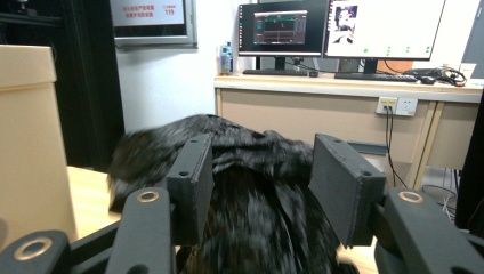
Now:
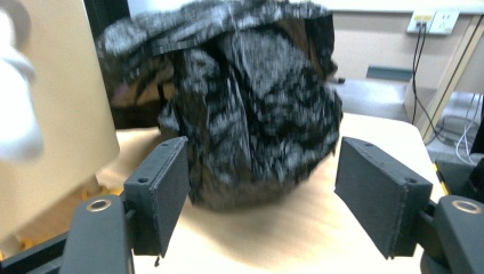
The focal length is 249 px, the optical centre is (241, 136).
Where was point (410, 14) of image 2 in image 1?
[376, 99]
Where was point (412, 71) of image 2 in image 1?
[386, 146]
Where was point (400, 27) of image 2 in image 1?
[369, 109]
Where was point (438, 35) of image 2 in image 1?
[404, 116]
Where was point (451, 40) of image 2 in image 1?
[415, 121]
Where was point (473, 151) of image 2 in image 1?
[457, 223]
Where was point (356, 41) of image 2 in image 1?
[333, 120]
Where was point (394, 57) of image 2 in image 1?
[368, 134]
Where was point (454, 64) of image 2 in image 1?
[422, 141]
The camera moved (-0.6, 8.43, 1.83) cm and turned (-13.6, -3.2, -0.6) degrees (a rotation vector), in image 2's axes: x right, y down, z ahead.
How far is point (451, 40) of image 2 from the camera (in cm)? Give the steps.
Match in image 1: (415, 121)
Lens distortion: small
Without the rotation = (415, 121) rotated by (13.6, 3.2, 0.6) degrees = (446, 60)
Shift in y = 60 − 40 = 20 px
Pixels from centre = 60 − 136 = -76 px
Depth = (focal length × move down − pixels from centre × move ahead) / shift = (249 × 8.43 − (-76) × 1.83) / 20 = (2099.07 − (-139.08)) / 20 = 2238.15 / 20 = 111.9 cm
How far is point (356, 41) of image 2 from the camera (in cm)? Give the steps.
Match in image 1: (333, 120)
Lens distortion: small
Without the rotation = (333, 120) rotated by (13.6, 3.2, 0.6) degrees = (354, 59)
Shift in y = 59 − 41 = 18 px
Pixels from centre = 59 − 136 = -77 px
Depth = (focal length × move down − pixels from centre × move ahead) / shift = (249 × 8.43 − (-77) × 1.83) / 18 = (2099.07 − (-140.91)) / 18 = 2239.98 / 18 = 124.4 cm
